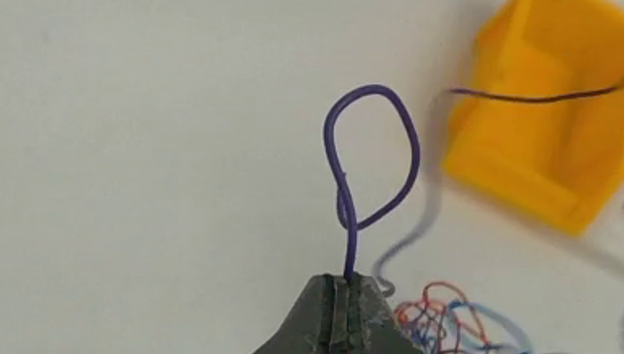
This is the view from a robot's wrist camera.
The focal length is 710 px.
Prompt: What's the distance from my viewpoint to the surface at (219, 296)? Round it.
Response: 46 cm

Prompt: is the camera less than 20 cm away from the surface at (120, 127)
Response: nope

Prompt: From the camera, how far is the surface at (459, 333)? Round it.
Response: 49 cm

